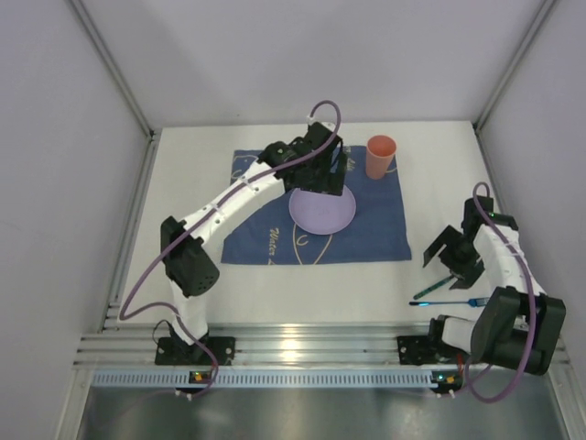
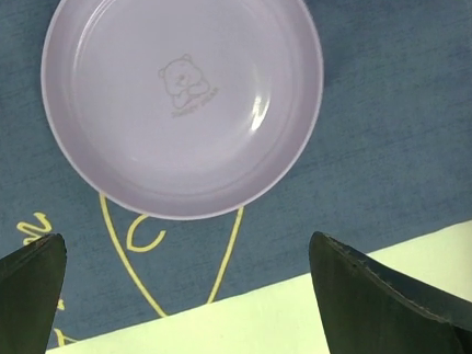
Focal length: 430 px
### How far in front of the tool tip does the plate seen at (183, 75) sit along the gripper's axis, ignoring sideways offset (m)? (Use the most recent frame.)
0.193

